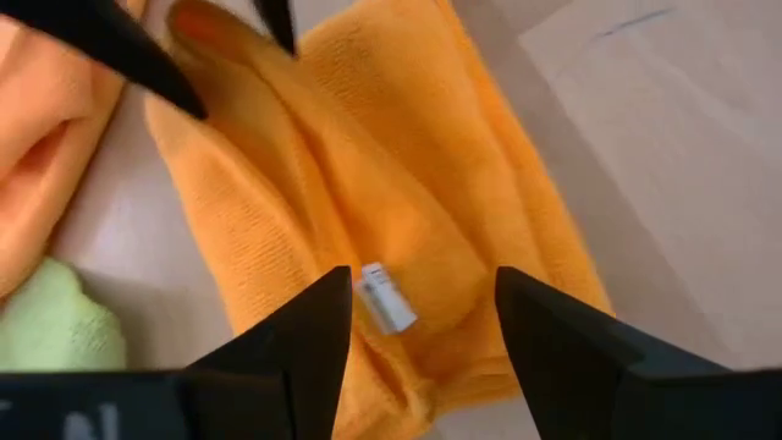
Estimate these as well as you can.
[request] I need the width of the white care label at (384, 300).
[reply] 0.010 meters
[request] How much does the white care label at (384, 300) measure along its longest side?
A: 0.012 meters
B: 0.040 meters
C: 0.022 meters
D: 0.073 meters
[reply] C
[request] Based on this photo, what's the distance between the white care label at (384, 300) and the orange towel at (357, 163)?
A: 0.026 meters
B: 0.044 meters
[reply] B
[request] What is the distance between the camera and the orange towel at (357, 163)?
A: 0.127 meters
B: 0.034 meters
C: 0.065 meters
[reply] A
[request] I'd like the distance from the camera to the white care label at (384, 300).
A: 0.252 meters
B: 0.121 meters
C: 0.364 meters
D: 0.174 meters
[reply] B
